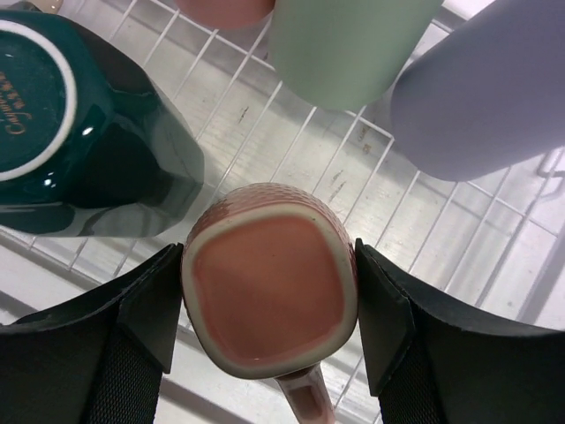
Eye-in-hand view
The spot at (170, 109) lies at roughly 15.1 centimetres from the camera.
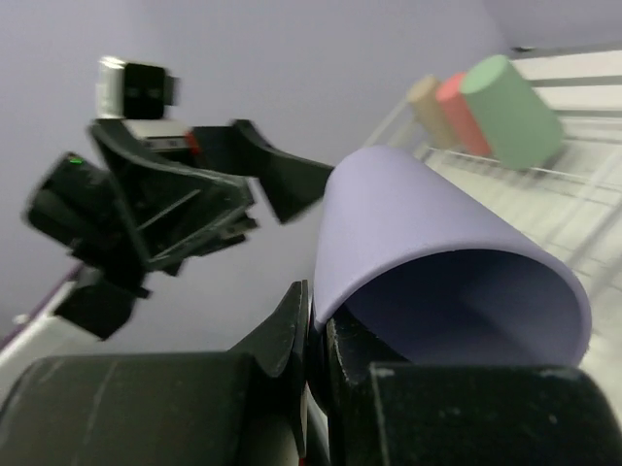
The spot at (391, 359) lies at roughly 7.9 centimetres from the camera.
